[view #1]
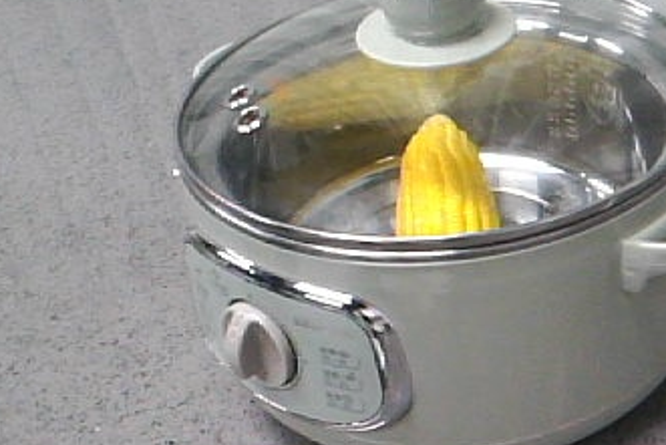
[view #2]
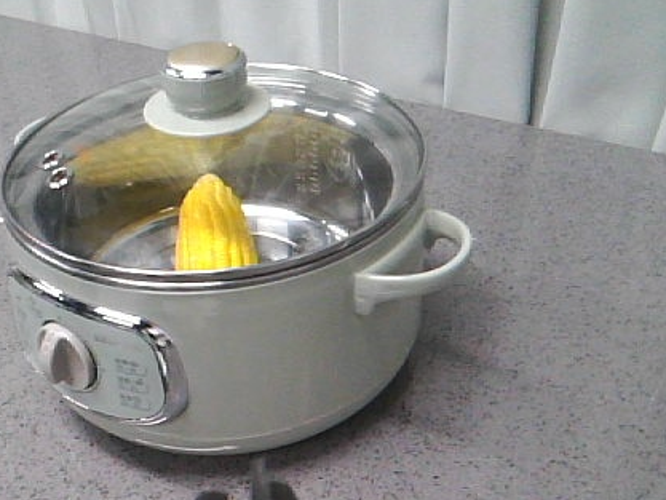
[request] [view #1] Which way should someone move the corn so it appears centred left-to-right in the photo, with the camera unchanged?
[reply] Left
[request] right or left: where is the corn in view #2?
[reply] Left
